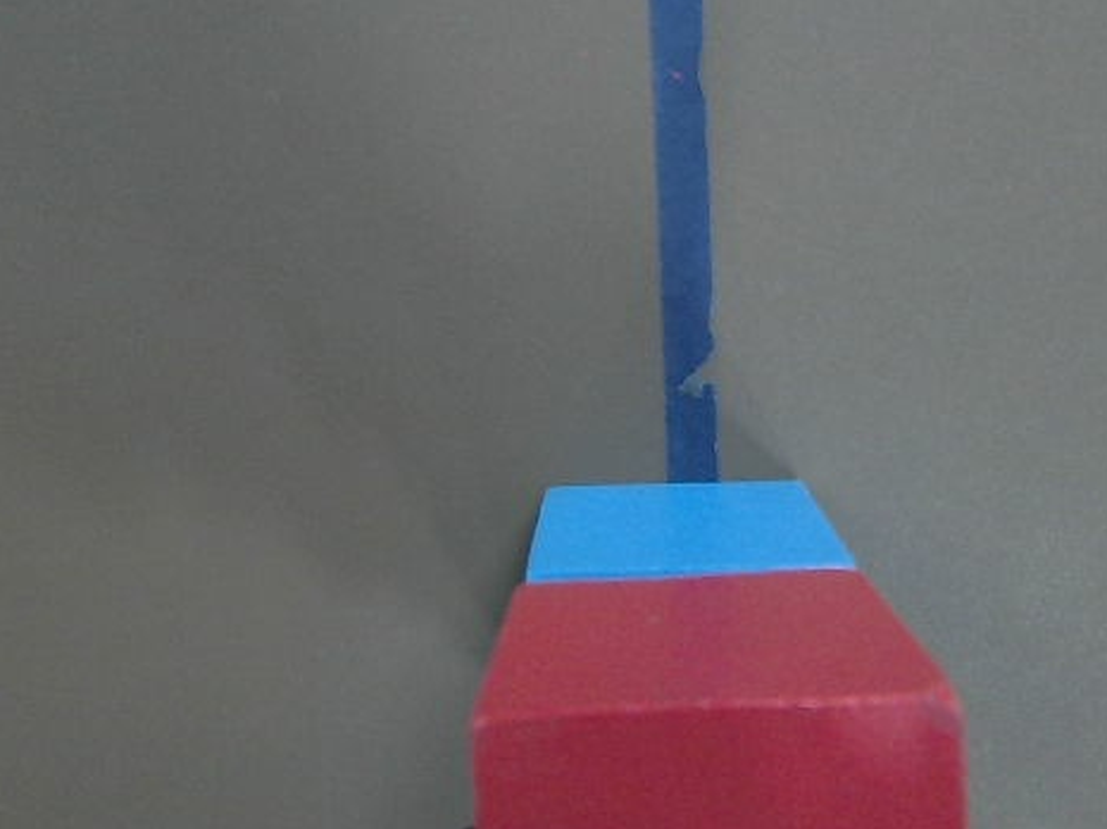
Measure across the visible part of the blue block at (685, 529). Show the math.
Real span ≈ 4.7 cm
Opposite edges: (537, 535), (830, 525)
Span in pixels = √((830 - 537)² + (535 - 525)²) = 293 px
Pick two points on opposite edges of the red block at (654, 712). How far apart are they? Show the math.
Real span ≈ 5.1 cm
Opposite edges: (477, 712), (960, 712)
Span in pixels = 960 - 477 = 483 px
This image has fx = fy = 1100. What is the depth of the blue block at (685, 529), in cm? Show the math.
Depth = focal length × real span / span in pixels = 1100 × 4.7 / 293 = 17.6 cm
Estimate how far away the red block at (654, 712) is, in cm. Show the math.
Depth = focal length × real span / span in pixels = 1100 × 5.1 / 483 = 11.6 cm
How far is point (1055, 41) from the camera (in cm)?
20.8
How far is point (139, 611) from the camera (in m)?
0.214
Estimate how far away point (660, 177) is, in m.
0.209
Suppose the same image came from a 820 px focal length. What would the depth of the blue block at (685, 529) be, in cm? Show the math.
Depth = focal length × real span / span in pixels = 820 × 4.7 / 293 = 13.2 cm
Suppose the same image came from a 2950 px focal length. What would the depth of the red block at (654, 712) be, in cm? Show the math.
Depth = focal length × real span / span in pixels = 2950 × 5.1 / 483 = 31.1 cm
